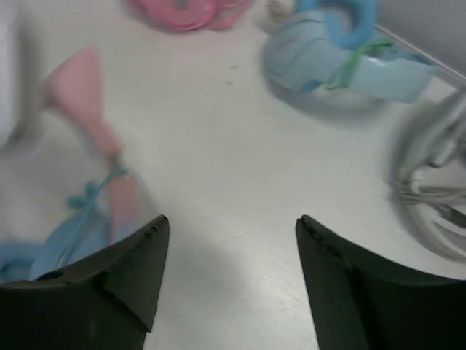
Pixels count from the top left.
If this camera image were flipped horizontally twice, which side of the pink cat ear at (73,85) would the all-pink headphones at (182,14) be on: left or right? right
Which horizontal direction in the image must a gripper holding the pink cat ear at (73,85) go to deliver it to the all-pink headphones at (182,14), left or right? right
Would the pink cat ear at (73,85) need a longer hook than the all-pink headphones at (182,14) to pull it in to the camera? no
